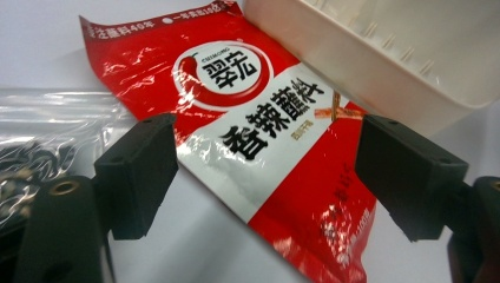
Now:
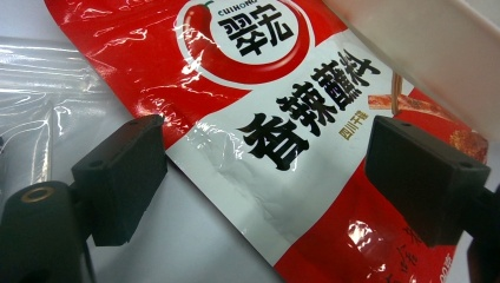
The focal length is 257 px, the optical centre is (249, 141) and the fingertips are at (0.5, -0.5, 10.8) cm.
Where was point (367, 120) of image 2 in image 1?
[313, 126]
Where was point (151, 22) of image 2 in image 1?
[156, 71]
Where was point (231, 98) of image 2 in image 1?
[214, 117]
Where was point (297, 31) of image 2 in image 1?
[260, 68]
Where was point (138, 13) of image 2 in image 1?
[147, 66]
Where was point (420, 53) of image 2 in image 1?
[352, 76]
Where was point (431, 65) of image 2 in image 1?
[363, 84]
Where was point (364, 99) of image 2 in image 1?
[312, 112]
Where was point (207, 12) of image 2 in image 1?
[194, 61]
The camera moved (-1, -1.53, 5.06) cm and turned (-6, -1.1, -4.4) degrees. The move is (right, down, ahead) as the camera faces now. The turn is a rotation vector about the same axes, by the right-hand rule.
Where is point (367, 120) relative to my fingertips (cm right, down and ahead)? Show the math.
Match in image 1: (313, 126)
Lens distortion: small
Without the rotation = (313, 126) rotated by (6, 1.1, 4.4) degrees = (321, 104)
Shift in x = 321 - 367 = -46 px
Pixels from centre = 321 - 249 = 72 px
Depth = (focal length * move right - pixels from centre * move ahead) / shift = (257 * (-1) - 72 * 5.06) / (-46) = (-257 - 364.32) / (-46) = -621.32 / (-46) = 13.5 cm
Right of the camera = (x - centre x) * depth / focal length = (367 - 249) * 13.5 / 257 = 6.2 cm
Down from the camera = (y - centre y) * depth / focal length = (120 - 141) * 13.5 / 257 = -1.1 cm
From the fingertips = (right, down, depth) - fingertips = (6.2, -1.1, 13.5) - (0.5, -0.5, 10.8) = (5.7, -0.6, 2.7) cm
Between the fingers? no
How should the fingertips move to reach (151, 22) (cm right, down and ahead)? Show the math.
Match in image 1: (156, 71)
Lens distortion: small
Without the rotation = (156, 71) rotated by (6, 1.1, 4.4) degrees = (165, 35)
Shift in x = 165 - 151 = 14 px
Pixels from centre = 165 - 249 = -84 px
Depth = (focal length * move right - pixels from centre * move ahead) / shift = (257 * (-1) - (-84) * 5.06) / 14 = (-257 - (-425.04)) / 14 = 168.04 / 14 = 12.0 cm
Right of the camera = (x - centre x) * depth / focal length = (151 - 249) * 12.0 / 257 = -4.6 cm
Down from the camera = (y - centre y) * depth / focal length = (22 - 141) * 12.0 / 257 = -5.6 cm
From the fingertips = (right, down, depth) - fingertips = (-4.6, -5.6, 12.0) - (0.5, -0.5, 10.8) = (-5.1, -5.1, 1.2) cm
Between the fingers? no
